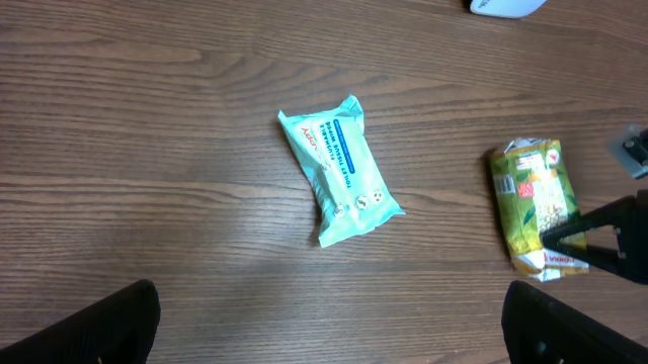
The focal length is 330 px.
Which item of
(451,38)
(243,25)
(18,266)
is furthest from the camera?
(451,38)

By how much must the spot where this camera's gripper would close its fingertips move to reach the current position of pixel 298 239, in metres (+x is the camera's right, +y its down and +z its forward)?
(-0.024, 0.017, 0.206)

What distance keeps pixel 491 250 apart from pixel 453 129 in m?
0.135

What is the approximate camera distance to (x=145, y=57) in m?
0.289

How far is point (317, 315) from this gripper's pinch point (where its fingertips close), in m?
0.219

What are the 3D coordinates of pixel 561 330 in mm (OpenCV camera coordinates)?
(49, 31, 67)

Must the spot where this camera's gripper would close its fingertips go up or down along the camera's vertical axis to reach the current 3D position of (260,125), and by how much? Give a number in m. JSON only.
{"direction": "up", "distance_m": 0.087}

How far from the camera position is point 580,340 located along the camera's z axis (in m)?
0.063

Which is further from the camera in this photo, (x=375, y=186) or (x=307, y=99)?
(x=307, y=99)

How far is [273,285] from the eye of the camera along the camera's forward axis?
291 mm

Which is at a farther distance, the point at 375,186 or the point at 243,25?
the point at 243,25

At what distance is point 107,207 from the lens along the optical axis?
26.7cm

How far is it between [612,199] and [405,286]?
0.296 metres

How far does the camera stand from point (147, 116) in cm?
28.3

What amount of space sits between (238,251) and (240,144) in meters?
0.096

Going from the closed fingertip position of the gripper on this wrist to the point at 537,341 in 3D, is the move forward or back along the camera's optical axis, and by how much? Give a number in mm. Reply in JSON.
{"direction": "back", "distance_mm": 20}

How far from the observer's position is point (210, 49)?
30.4 centimetres

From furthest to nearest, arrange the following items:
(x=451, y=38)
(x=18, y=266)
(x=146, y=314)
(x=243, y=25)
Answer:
(x=451, y=38) > (x=243, y=25) > (x=18, y=266) > (x=146, y=314)

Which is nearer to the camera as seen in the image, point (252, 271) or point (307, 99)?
point (252, 271)

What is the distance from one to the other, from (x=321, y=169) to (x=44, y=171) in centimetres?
22.3

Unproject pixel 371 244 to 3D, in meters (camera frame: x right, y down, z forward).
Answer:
(0.044, 0.059, 0.317)

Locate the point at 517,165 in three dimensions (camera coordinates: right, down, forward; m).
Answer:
(0.188, -0.017, 0.318)

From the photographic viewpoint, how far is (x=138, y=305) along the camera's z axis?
80 millimetres

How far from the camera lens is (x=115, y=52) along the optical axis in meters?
0.284

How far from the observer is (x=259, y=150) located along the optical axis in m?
0.303

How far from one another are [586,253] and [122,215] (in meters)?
0.416

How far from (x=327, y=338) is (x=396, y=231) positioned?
119 mm
